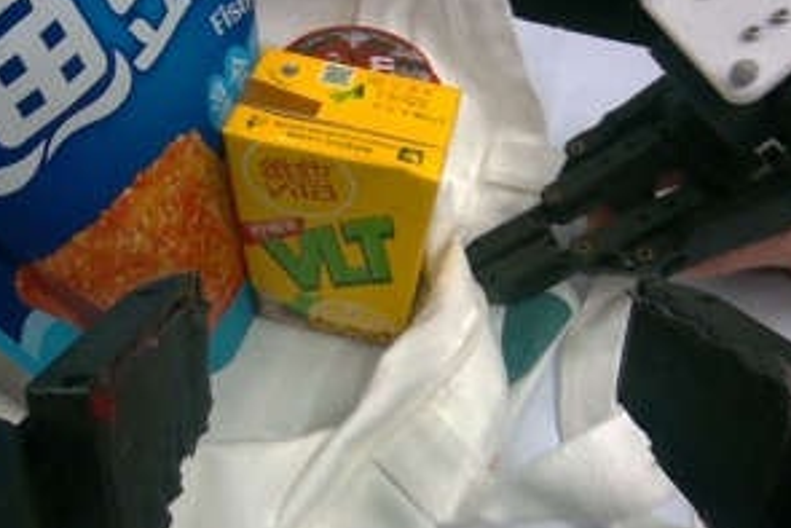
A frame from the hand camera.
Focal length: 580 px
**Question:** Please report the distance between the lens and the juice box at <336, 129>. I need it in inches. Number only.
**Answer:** 6.5

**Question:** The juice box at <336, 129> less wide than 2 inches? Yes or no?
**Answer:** no

